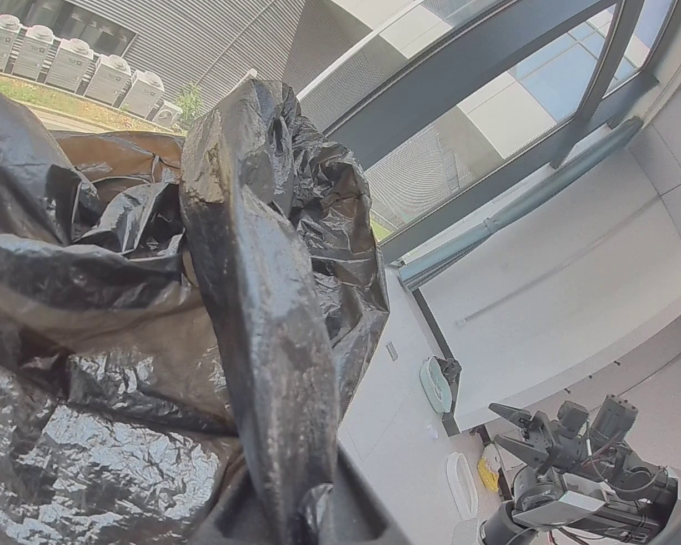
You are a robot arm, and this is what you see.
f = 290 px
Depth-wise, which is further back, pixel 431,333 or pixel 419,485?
Between pixel 431,333 and pixel 419,485, the greater distance from the camera belongs to pixel 431,333.
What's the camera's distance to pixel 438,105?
From the look of it, pixel 438,105 is 752 millimetres from the camera.
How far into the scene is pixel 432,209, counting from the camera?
In camera coordinates, pixel 432,209 has a depth of 2122 millimetres.
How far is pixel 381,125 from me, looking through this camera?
Seen from the camera, pixel 381,125 lies at a depth of 797 millimetres.
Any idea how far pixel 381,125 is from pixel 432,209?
The distance of pixel 381,125 from pixel 432,209 is about 1438 millimetres.
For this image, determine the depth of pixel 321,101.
The z-distance from the camera to pixel 321,101 is 757 millimetres.
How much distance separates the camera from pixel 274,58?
Pixel 274,58 sits 563 millimetres from the camera.
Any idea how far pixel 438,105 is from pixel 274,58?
Pixel 438,105 and pixel 274,58 are 464 millimetres apart.
